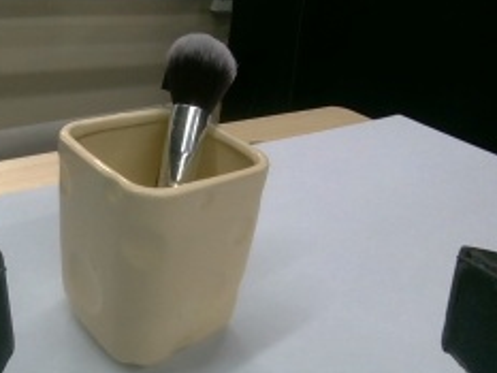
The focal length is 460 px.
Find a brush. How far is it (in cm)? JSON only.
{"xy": [201, 69], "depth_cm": 22.8}
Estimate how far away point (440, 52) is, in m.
1.07
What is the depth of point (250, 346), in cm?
26.6
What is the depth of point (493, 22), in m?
0.96
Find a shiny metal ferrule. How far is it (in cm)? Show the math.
Pixel: (188, 118)
Opposite edges: (164, 143), (200, 151)
Apparent size = √((200 − 164)² + (151 − 143)²) = 37 px
Physical size ≈ 1.9 cm
Distance = focal length × physical size / apparent size = 460 × 1.9 / 37 = 23.6 cm
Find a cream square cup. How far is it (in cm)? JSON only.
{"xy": [156, 241], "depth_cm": 19.1}
